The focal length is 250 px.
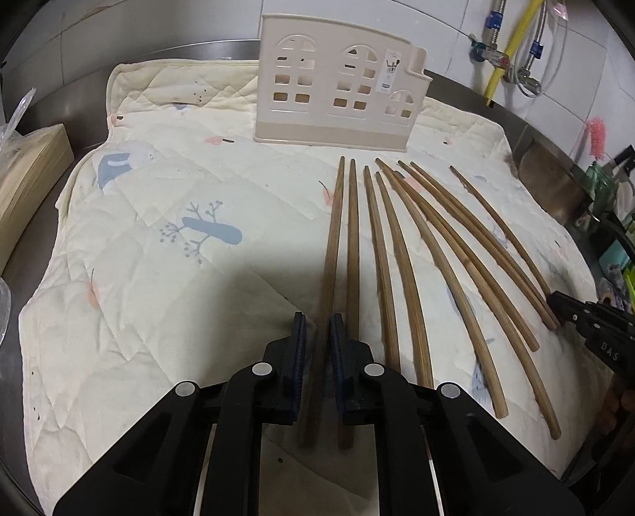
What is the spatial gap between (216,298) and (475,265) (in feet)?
0.617

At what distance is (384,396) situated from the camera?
0.212ft

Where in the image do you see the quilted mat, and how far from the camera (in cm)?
(161, 207), 16.3 cm

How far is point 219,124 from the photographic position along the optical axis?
256 mm

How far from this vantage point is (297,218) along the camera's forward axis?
0.582 ft

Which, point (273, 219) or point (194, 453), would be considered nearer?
point (194, 453)

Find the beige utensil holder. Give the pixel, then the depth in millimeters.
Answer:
[339,85], 207 millimeters

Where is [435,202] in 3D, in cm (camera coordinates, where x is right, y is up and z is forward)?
(11.7, 5.5, 22.4)

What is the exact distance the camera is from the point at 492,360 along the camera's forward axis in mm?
123

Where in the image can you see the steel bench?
(35, 248)

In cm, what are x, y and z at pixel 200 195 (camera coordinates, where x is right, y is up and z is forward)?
(-9.2, 4.9, 17.7)

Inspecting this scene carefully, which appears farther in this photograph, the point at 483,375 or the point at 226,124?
the point at 226,124

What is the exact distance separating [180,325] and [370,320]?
104 millimetres

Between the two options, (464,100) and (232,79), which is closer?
(232,79)

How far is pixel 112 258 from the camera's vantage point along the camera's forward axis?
5.00 inches

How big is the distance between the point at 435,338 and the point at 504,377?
0.063 meters

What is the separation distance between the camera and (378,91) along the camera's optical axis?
216mm

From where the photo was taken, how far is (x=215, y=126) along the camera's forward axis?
0.252 m

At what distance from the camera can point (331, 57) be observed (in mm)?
181
